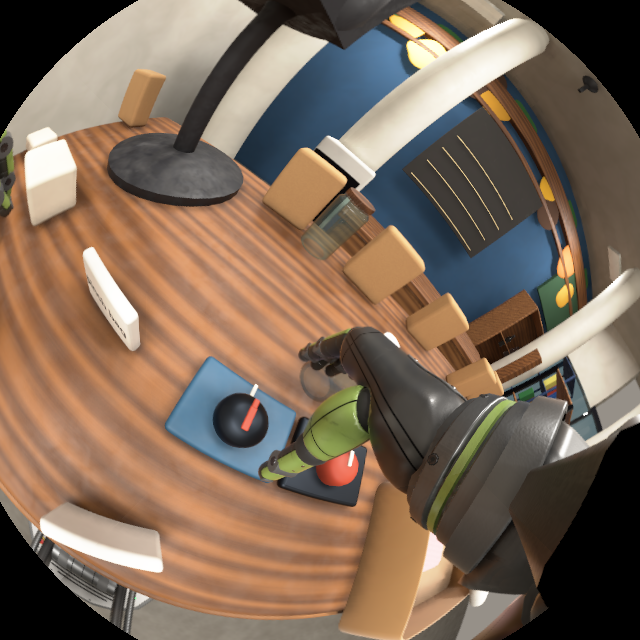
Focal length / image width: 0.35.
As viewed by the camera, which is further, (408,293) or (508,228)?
(508,228)

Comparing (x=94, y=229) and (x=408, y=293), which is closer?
(x=94, y=229)

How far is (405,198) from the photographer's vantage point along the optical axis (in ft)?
7.27

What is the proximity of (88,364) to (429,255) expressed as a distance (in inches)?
122.54

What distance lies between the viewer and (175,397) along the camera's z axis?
244mm

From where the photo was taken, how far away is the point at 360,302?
2.264 feet

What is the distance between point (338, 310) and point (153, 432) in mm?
497

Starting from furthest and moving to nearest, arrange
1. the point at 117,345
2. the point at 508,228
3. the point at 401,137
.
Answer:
the point at 508,228 > the point at 401,137 > the point at 117,345

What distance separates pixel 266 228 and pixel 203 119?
36.9cm

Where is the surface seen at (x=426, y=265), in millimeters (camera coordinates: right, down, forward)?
(1433, -733, 2689)

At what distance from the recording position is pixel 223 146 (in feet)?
3.88

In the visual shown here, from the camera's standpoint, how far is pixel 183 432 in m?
0.21

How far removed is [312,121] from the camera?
6.021 feet

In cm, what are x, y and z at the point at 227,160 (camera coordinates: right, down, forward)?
(-30.0, -51.7, 54.5)

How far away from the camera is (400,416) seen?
7.1 cm

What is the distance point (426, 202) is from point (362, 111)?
131.2 cm

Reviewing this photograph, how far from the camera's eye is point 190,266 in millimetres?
354

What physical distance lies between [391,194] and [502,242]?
1639mm

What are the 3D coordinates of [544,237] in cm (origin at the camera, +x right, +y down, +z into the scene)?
(310.1, -113.9, 177.3)

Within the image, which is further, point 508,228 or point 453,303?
point 508,228

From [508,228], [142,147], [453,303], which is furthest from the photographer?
[508,228]

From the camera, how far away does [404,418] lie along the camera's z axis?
0.07 meters

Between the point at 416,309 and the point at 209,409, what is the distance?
1.58 meters
